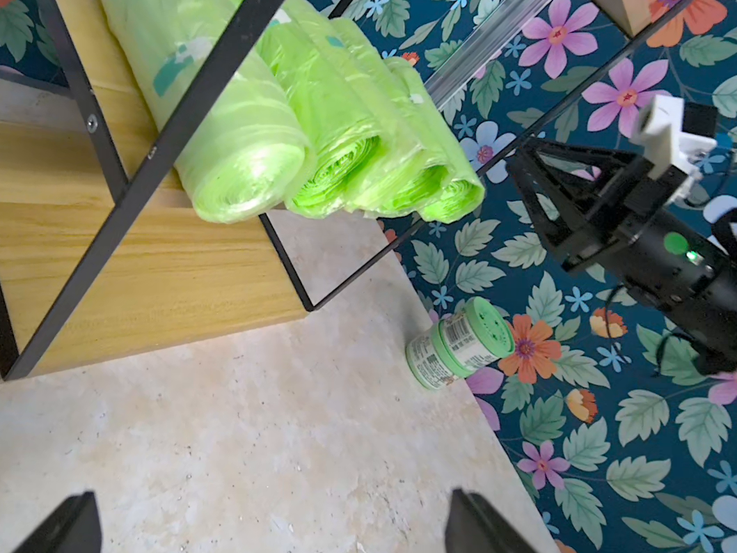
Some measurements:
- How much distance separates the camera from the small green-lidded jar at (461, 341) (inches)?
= 22.1
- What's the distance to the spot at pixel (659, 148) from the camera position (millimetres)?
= 376
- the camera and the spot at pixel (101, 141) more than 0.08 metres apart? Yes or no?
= Yes
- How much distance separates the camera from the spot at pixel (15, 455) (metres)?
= 0.235
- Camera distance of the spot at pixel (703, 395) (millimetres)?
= 637
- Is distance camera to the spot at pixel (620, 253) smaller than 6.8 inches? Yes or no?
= No
